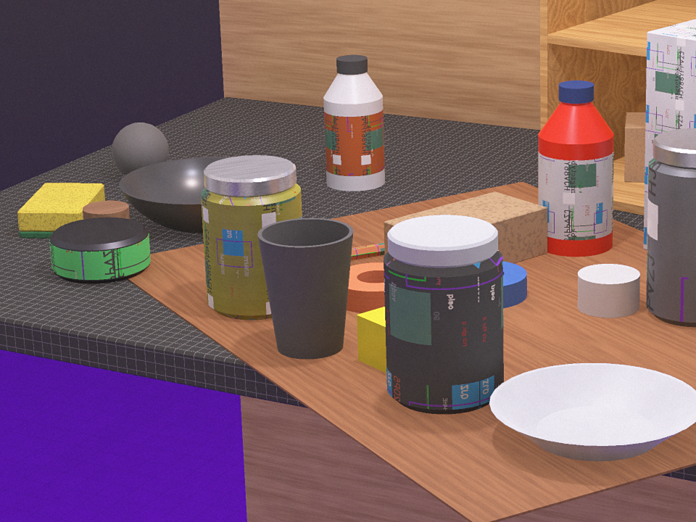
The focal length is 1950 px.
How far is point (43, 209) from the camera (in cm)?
177.5
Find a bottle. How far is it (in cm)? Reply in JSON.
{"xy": [354, 128], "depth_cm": 187.2}
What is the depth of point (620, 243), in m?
1.71
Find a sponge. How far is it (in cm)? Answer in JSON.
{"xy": [56, 207], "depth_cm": 178.0}
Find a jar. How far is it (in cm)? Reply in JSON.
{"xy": [444, 314], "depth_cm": 133.1}
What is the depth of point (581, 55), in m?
1.85
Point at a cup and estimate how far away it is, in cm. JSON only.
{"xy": [307, 284], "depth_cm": 144.2}
